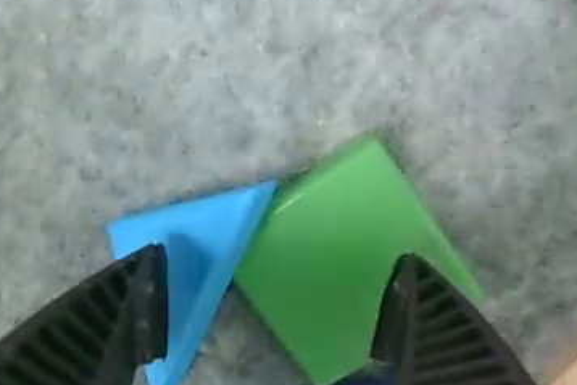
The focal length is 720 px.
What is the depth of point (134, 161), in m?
0.136
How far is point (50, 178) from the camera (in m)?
0.136
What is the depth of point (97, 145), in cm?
13.5
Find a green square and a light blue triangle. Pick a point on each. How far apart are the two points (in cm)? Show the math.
Green square: pixel (334, 232), depth: about 12.9 cm
Light blue triangle: pixel (205, 232), depth: about 12.3 cm
Gap across the image: about 2.3 cm
Depth gap = 12.9 - 12.3 = 0.6 cm
Distance = sqrt(gap across the image^2 + depth gap^2) = sqrt(2.3^2 + 0.6^2) = 2.4 cm
